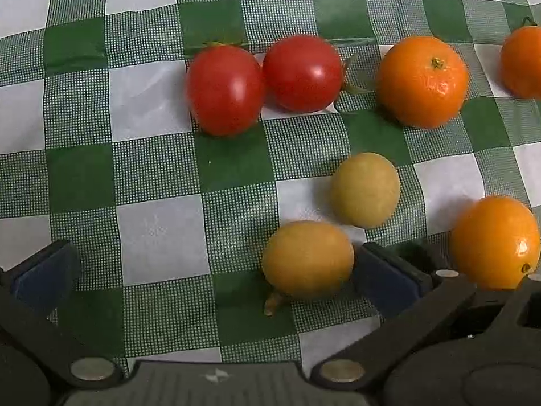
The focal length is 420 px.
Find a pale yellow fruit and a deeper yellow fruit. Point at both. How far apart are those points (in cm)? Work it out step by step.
Pale yellow fruit: pixel (365, 189), depth: about 14.0 cm
Deeper yellow fruit: pixel (307, 259), depth: about 12.9 cm
Offset in the image plane: about 3.1 cm
Depth offset = 14.0 - 12.9 = 1.1 cm
Straight-line distance = sqrt(offset in the image plane^2 + depth offset^2) = sqrt(3.1^2 + 1.1^2) = 3.3 cm
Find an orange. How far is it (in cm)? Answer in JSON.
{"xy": [495, 241], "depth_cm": 12.6}
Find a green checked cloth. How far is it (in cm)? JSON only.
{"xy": [145, 1], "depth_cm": 18.4}
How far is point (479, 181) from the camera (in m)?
0.16
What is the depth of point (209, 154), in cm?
16.1
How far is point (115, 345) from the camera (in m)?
0.13
